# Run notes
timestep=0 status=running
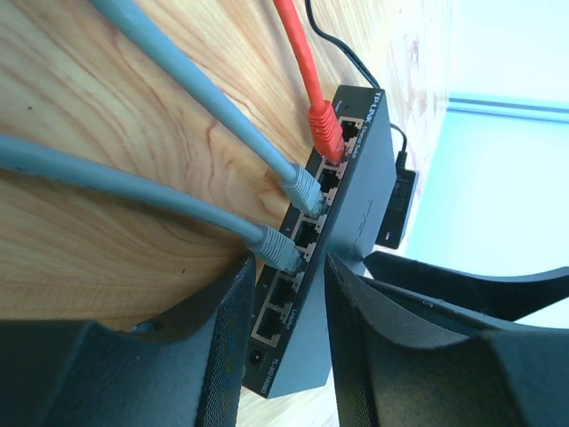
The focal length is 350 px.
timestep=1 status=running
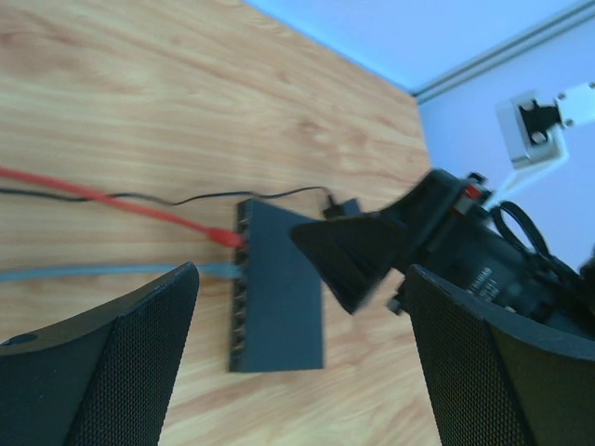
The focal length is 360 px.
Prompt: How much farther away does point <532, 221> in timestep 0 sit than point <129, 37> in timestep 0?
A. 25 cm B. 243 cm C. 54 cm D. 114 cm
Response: C. 54 cm

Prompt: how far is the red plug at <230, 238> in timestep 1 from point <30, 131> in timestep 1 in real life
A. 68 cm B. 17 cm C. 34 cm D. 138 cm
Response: B. 17 cm

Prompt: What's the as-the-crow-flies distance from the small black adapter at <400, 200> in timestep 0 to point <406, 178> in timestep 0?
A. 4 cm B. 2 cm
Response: B. 2 cm

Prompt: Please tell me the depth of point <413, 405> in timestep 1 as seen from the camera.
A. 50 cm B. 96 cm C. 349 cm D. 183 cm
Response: A. 50 cm

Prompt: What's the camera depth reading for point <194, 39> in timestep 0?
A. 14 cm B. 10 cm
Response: B. 10 cm

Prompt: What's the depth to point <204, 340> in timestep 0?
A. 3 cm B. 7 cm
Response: B. 7 cm

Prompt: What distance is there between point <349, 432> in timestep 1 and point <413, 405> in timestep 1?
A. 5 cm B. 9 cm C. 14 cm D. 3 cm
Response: C. 14 cm

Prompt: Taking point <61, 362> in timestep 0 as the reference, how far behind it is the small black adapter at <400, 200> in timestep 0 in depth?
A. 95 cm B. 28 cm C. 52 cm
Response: B. 28 cm

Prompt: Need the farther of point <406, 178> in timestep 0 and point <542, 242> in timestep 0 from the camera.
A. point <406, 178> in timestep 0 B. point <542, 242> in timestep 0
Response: B. point <542, 242> in timestep 0

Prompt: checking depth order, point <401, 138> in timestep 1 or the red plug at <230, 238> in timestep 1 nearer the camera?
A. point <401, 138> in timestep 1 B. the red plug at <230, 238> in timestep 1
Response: B. the red plug at <230, 238> in timestep 1

